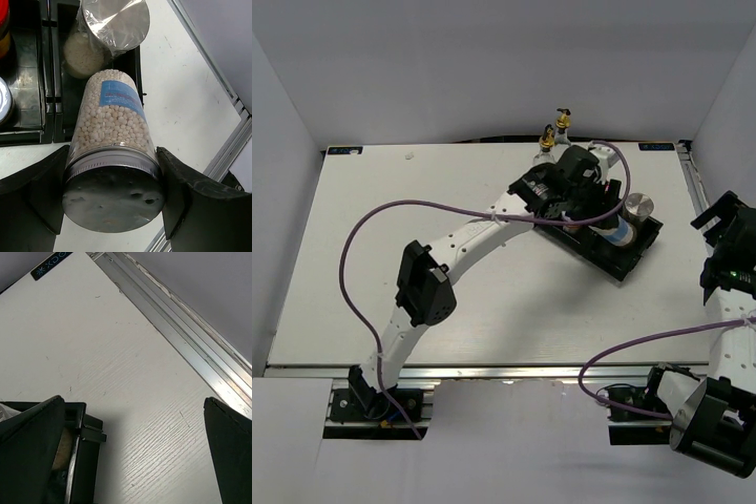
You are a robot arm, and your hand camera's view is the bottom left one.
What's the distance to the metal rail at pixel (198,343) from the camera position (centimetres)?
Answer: The z-distance from the camera to the metal rail at pixel (198,343) is 40cm.
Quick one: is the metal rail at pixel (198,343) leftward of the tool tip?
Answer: no
